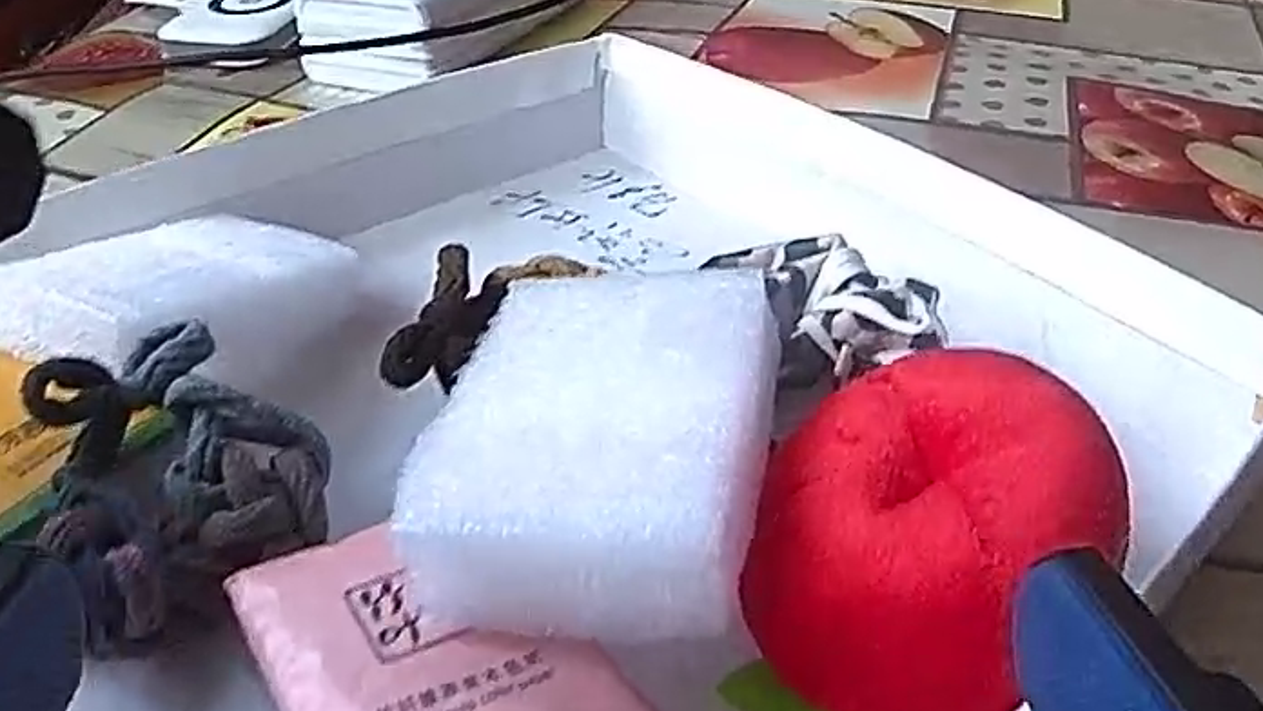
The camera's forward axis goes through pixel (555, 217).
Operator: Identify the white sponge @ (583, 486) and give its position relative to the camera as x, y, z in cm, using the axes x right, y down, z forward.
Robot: 0.6, 3.8, 16.1
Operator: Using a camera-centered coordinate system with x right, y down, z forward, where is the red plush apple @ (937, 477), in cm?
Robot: 6.1, 3.9, 16.5
